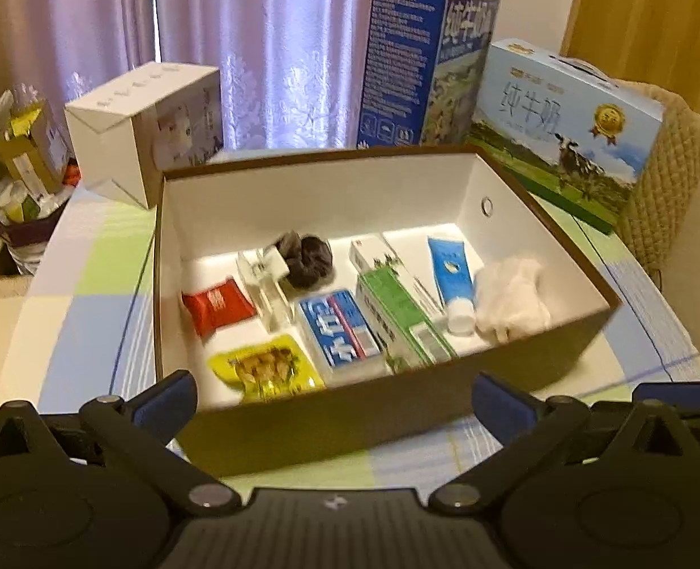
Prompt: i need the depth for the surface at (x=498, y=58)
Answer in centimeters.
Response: Maybe 52.6 cm.

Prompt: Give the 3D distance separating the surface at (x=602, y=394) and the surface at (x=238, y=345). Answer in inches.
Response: approx 14.4 in

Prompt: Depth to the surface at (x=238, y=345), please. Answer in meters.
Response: The depth is 0.372 m.

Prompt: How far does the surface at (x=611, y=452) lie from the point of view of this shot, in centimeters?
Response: About 6.6 cm from the camera.

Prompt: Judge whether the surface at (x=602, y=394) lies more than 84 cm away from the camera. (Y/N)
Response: N

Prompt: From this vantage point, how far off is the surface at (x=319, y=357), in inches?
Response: Somewhere near 13.7 in.

